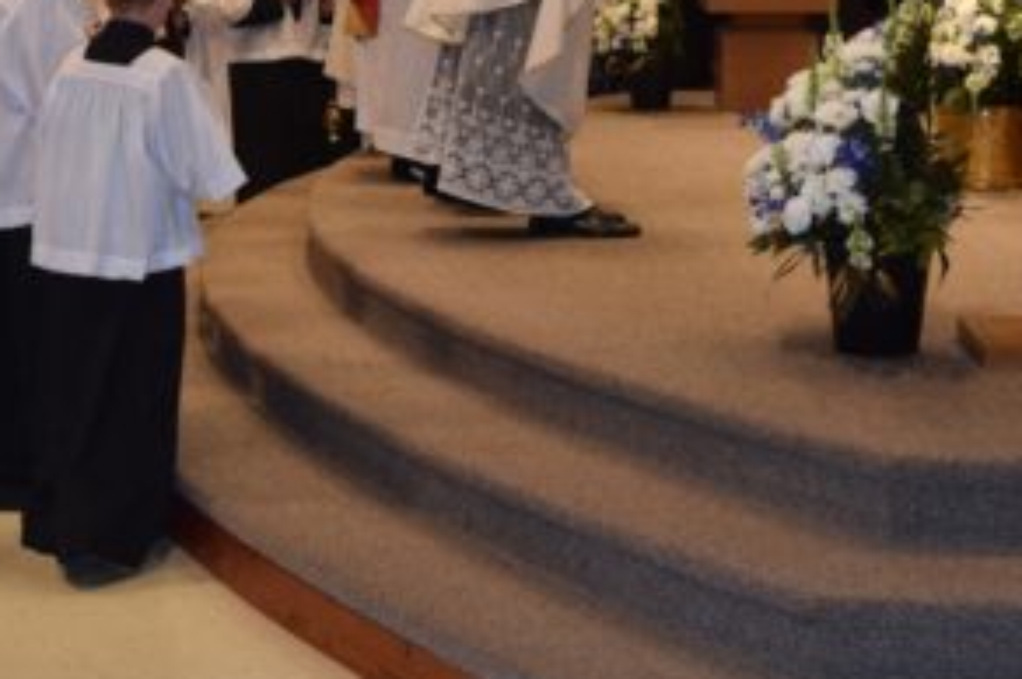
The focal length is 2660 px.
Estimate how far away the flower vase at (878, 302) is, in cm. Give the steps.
Edge pixels: (889, 259), (889, 361)
True size ≈ 20.7 cm
Size in the image = 361 - 259 = 102 px
Distance = focal length * true size / size in the image = 2660 * 20.7 / 102 = 539.8 cm
